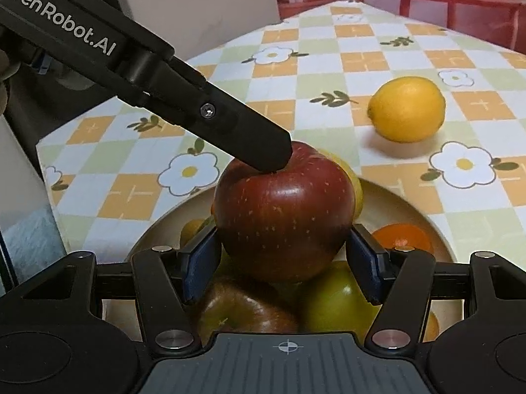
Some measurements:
From this camera angle, which side of the apple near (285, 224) should you search to find the orange near (397, 235): left or right? Return JSON. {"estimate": "right"}
If a vertical line is drawn on the image halfway between the orange near (397, 235) and the apple, is the orange near (397, 235) to its left or right? Return JSON. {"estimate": "right"}
Rejecting the object shown higher in the frame, which of the lemon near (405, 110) or the orange near (397, 235) would be chosen? Return JSON. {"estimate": "the orange"}
Would the lemon take up less of the picture if it were relocated to the orange near (397, 235)'s position? Return JSON. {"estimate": "no"}
Towing the lemon and the apple away from the lens together, is the lemon the trailing one? Return JSON. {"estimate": "no"}
Moving the plate near (384, 208) which way, left or right, would make it more off-centre in the picture? Return JSON. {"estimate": "right"}
